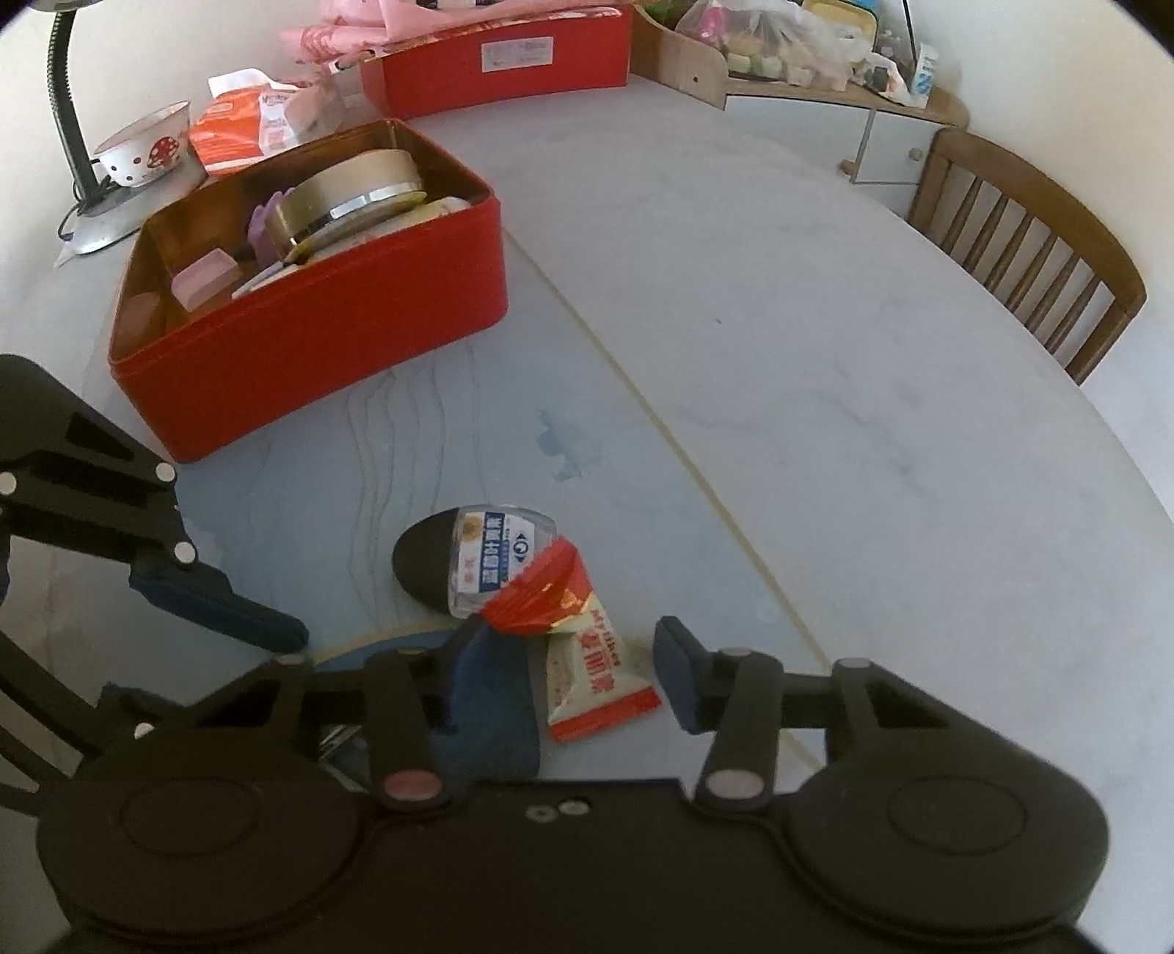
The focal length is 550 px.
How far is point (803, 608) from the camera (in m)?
0.175
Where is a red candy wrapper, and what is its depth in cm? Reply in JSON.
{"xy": [596, 690], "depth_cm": 15.3}
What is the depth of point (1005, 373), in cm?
24.7
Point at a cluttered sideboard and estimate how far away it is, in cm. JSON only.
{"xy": [874, 140], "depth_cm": 59.1}
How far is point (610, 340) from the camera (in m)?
0.245
